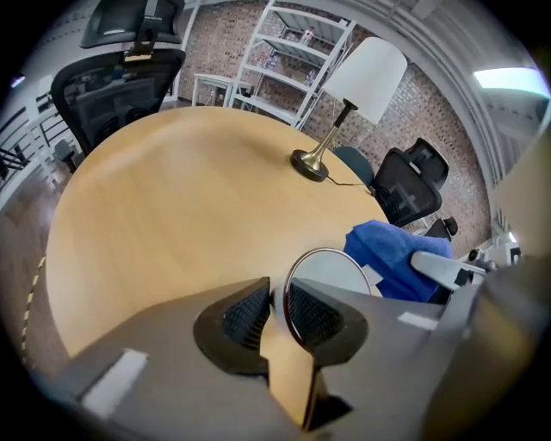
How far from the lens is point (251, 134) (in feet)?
1.24

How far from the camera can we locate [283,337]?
12.1cm

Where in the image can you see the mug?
(331,269)

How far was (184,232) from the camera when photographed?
0.15m

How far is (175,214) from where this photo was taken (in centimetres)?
15.3

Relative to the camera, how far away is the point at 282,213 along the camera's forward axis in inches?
9.27

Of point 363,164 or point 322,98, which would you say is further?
point 322,98

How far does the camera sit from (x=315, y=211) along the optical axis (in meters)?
0.28

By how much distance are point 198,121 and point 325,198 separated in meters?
0.44

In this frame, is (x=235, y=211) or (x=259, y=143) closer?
(x=235, y=211)

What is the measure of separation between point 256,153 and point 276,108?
1.70 meters

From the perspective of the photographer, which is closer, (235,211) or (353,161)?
(235,211)

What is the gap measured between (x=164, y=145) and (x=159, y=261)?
10.12 inches

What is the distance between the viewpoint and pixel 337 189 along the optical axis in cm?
39.2

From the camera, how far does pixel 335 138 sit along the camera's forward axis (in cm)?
174.9

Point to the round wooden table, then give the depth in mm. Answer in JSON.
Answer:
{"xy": [173, 199], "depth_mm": 163}

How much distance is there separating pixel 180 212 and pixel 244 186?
119mm

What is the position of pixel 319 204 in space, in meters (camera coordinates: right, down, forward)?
(0.101, -0.028, 0.300)

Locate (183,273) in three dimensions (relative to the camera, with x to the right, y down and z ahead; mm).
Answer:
(-106, 64, 121)
